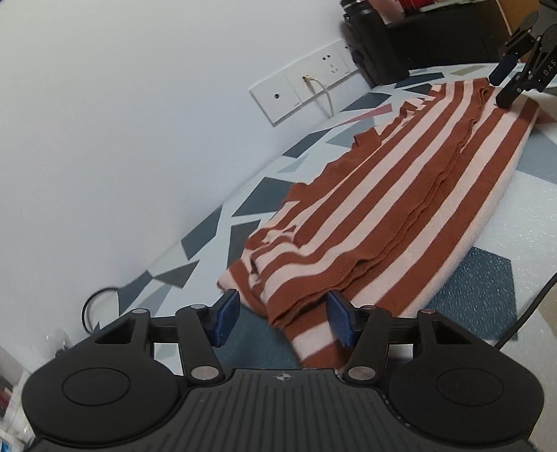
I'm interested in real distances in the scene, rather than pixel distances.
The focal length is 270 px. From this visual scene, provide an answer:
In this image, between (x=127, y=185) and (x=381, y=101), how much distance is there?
0.508 meters

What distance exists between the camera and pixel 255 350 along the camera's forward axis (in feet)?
0.637

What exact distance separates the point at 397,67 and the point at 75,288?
2.812ft

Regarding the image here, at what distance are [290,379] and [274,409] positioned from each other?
0.011m

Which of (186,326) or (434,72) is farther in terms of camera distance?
(434,72)

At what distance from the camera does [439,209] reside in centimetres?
18.7

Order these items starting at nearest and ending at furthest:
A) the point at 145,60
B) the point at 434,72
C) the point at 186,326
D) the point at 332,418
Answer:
the point at 332,418, the point at 186,326, the point at 145,60, the point at 434,72

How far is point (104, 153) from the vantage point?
15.91 inches

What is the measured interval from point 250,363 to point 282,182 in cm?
28.5

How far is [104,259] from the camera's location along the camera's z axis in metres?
0.442

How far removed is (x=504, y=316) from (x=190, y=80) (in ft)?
1.774

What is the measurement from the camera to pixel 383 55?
483 millimetres

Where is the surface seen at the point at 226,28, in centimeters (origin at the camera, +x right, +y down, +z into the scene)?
(-10.5, -39.4, 41.8)

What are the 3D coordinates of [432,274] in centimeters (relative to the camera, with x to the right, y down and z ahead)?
(10.1, 3.2, 15.4)

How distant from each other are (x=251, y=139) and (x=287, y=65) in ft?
0.588

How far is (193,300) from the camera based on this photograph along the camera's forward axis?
29.9cm

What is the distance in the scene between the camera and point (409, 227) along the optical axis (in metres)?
0.196

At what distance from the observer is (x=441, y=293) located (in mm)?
145

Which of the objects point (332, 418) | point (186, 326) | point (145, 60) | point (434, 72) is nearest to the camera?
point (332, 418)

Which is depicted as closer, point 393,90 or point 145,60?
point 145,60

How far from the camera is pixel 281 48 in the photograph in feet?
1.540

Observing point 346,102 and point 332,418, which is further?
point 346,102

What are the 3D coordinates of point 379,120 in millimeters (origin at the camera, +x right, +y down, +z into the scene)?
(166, -174, 393)
